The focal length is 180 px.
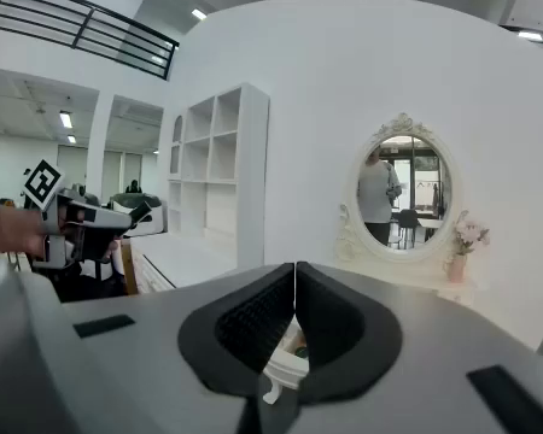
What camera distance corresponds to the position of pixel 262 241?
1299 mm

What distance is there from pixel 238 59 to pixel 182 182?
123.3 cm

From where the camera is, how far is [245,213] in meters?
1.137

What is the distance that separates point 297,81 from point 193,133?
3.296 feet

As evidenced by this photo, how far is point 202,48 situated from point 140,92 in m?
1.148

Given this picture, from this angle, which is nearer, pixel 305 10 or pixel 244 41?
pixel 305 10

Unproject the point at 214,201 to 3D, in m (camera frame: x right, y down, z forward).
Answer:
(-0.518, -0.126, 1.644)

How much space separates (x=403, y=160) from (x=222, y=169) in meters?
1.144

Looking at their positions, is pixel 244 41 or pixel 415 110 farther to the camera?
pixel 244 41

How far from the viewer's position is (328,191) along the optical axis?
0.968 metres

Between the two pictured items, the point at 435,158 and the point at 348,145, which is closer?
the point at 435,158

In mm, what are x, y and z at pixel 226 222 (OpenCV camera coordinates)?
(-382, 51, 1566)

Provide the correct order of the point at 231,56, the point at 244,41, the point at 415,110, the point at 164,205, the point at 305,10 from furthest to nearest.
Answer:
the point at 164,205 > the point at 231,56 > the point at 244,41 > the point at 305,10 > the point at 415,110

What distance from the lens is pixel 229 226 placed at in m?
1.542

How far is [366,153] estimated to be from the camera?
78.6 centimetres

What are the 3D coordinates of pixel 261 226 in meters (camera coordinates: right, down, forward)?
(-0.070, 0.062, 1.269)

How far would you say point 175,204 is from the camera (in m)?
1.640

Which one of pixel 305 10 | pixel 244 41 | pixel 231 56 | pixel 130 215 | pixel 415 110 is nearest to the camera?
pixel 130 215

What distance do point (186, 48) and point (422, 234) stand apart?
3.613 m

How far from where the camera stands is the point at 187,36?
202.6cm

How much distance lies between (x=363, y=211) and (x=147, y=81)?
10.883 ft

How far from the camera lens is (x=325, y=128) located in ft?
3.018

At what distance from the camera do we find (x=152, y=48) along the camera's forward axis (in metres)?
2.019
